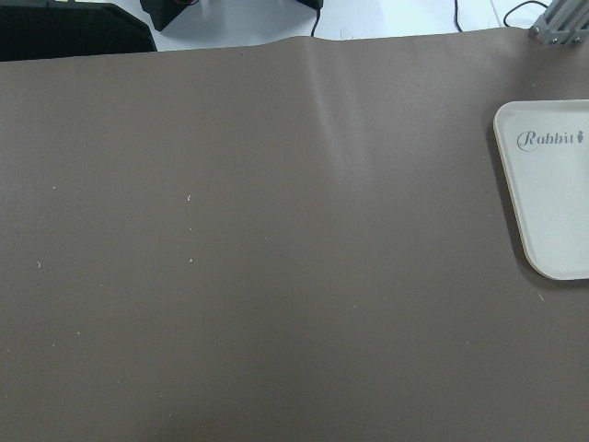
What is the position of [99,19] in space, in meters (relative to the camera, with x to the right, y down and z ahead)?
(-0.233, -0.243, 0.509)

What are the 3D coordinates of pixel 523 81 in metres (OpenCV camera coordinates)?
(0.291, -0.181, 0.545)

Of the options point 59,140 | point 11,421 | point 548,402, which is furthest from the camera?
point 59,140

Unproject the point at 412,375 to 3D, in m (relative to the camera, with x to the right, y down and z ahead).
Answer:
(0.116, 0.149, 0.421)

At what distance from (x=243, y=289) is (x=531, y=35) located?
50.2 cm

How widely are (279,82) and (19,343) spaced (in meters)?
0.398

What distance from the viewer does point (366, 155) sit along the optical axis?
50.0 centimetres

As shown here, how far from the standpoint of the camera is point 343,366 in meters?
0.421

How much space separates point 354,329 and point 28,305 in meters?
0.328

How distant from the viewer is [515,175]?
19.63 inches

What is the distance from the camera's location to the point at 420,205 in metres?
0.482

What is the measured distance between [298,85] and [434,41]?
19.4 cm

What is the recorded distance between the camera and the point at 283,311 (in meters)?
0.436

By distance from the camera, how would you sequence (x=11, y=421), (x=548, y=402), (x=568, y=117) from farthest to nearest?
(x=568, y=117) > (x=548, y=402) > (x=11, y=421)

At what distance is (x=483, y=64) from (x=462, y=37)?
1.92 inches

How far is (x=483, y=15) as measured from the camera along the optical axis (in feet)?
2.364

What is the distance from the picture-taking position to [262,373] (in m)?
0.416

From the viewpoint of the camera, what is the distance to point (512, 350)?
0.434m

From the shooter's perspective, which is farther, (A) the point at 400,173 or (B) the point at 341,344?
(A) the point at 400,173

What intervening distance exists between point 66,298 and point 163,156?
18.1 cm

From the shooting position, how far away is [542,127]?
0.523 meters

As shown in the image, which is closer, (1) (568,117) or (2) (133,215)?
(2) (133,215)
